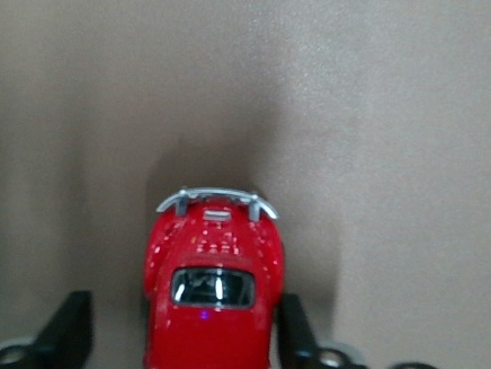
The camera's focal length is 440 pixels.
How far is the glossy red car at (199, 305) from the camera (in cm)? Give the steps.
Real size: about 3.6 cm
Edge pixels: (150, 305), (274, 307)
Apparent size = sqrt((274 - 150)^2 + (307 - 305)^2) = 124 px
Depth = focal length * real size / apparent size = 440 * 3.6 / 124 = 12.8 cm
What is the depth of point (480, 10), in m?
0.146
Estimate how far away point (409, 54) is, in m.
0.148
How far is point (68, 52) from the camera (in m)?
0.147
